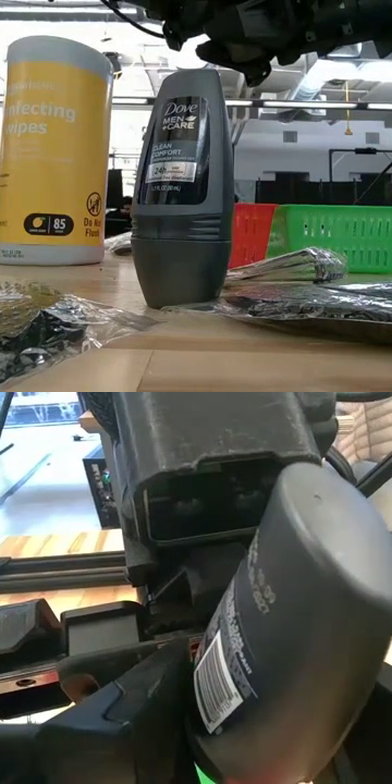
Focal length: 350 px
- Q: Based on the wrist camera image, which vertical direction must the end effector shift to point directly at the dark grey deodorant stick @ (315, 599)?
= up
- sideways offset the dark grey deodorant stick @ (315, 599) vs gripper
Use centimeters. Use signs: + is right.
= 0.4
